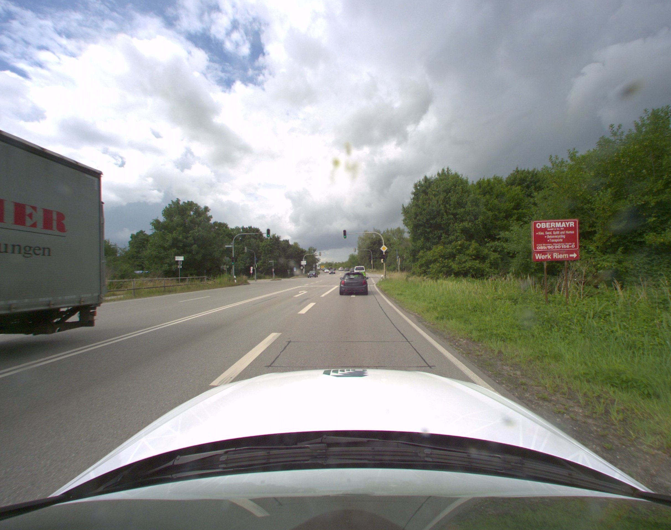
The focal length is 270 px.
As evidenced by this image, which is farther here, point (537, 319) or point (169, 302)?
point (169, 302)

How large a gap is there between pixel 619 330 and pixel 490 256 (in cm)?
1986

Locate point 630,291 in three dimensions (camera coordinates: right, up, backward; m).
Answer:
(8.70, -0.78, -7.71)

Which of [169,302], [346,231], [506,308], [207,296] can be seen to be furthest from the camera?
[346,231]

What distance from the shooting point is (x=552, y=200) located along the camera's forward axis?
37.4 ft

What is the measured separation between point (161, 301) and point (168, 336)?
10.2m

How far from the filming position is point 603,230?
11.2m

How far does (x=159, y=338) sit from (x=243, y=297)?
9.67 meters

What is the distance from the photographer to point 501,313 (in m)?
7.23

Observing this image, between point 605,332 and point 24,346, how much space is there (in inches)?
406

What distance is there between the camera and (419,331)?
21.6 feet

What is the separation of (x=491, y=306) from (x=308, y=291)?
44.0ft

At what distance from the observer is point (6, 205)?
471cm

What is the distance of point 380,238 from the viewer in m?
79.8

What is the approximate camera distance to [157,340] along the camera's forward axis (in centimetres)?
607

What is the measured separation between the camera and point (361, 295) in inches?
626

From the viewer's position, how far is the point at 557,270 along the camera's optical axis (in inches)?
491

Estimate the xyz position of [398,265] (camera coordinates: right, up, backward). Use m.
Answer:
(13.74, -0.22, -57.63)

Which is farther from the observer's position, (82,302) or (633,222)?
(633,222)

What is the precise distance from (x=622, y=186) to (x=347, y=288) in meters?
12.3

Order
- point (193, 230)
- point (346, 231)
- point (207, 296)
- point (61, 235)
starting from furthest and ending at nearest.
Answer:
point (193, 230), point (346, 231), point (207, 296), point (61, 235)

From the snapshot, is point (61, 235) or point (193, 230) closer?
point (61, 235)

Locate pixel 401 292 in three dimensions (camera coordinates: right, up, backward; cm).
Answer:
(388, -160, -1558)
